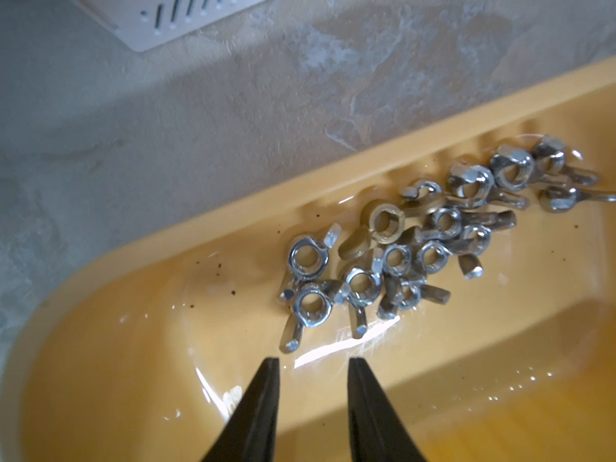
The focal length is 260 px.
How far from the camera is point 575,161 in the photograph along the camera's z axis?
11.9cm

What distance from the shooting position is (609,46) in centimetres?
11.2

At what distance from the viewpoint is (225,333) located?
0.129m

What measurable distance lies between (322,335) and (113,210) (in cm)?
11.1

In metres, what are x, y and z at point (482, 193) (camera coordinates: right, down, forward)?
(0.079, -0.016, 0.114)

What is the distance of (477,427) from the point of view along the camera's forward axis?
143 mm

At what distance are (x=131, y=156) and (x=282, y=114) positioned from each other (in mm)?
67

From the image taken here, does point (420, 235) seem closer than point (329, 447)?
Yes

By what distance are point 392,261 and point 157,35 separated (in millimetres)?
131

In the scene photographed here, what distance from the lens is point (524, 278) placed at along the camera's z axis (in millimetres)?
132

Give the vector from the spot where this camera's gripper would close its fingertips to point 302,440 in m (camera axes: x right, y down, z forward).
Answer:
(-0.006, 0.057, 0.045)

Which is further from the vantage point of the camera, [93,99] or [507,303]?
[507,303]

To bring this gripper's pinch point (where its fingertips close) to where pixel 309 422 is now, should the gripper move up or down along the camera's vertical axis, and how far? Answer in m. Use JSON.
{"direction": "down", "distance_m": 0.048}

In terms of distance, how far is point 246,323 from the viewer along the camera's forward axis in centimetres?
12.8

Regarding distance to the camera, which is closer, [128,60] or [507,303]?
[128,60]

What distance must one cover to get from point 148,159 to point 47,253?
6.1 centimetres

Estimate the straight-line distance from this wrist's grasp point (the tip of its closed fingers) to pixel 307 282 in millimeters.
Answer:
37

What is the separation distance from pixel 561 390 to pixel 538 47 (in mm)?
169

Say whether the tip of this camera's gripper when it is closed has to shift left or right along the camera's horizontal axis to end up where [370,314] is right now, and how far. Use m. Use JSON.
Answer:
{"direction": "right", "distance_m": 0.029}

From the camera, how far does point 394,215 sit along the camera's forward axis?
0.113 m

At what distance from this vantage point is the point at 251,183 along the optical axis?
0.388ft

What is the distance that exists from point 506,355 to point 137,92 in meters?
0.217

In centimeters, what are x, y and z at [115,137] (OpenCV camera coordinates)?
(-8.1, -3.7, 11.2)

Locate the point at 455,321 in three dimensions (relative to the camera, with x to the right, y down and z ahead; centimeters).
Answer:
(7.8, 4.4, 13.4)

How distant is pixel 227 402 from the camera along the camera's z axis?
0.445 ft
